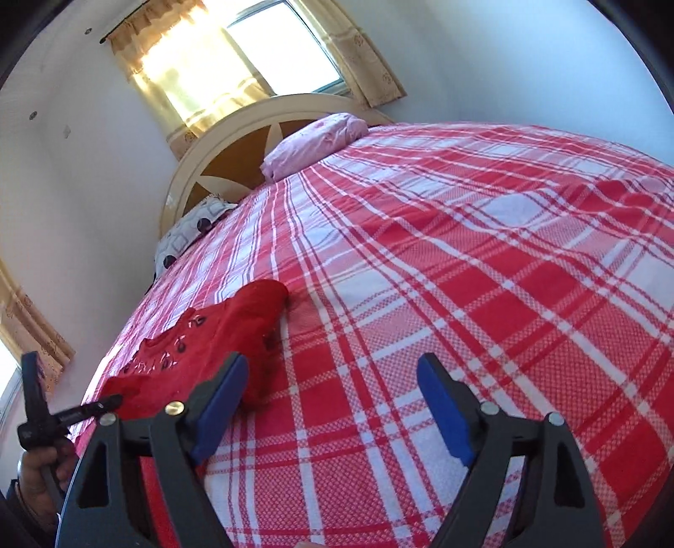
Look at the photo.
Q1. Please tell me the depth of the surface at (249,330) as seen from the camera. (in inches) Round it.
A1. Approx. 9 inches

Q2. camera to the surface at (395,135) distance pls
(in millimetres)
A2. Approx. 742 millimetres

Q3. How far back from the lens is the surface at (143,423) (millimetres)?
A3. Approx. 62 millimetres

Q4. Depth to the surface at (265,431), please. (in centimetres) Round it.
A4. Approx. 16 centimetres

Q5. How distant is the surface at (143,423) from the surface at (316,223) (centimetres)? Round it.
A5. Approx. 39 centimetres

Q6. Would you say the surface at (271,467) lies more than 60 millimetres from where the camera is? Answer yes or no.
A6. Yes

